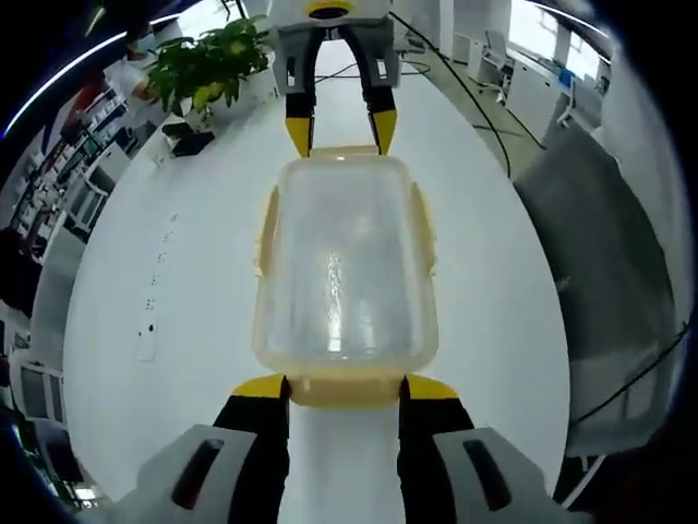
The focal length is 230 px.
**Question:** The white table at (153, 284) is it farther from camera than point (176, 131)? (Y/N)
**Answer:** N

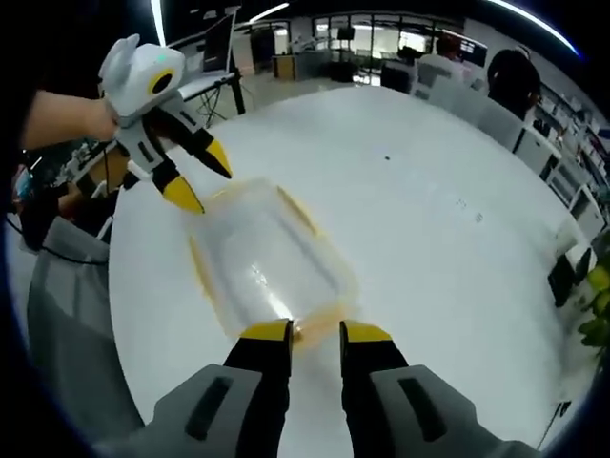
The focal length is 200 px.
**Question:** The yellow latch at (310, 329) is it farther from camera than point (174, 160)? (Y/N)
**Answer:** N

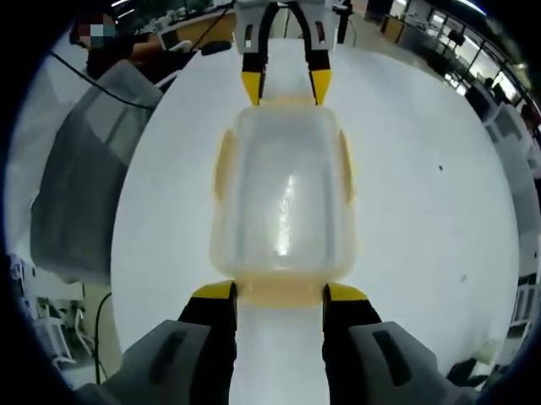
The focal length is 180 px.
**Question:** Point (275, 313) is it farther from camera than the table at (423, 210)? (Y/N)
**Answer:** N

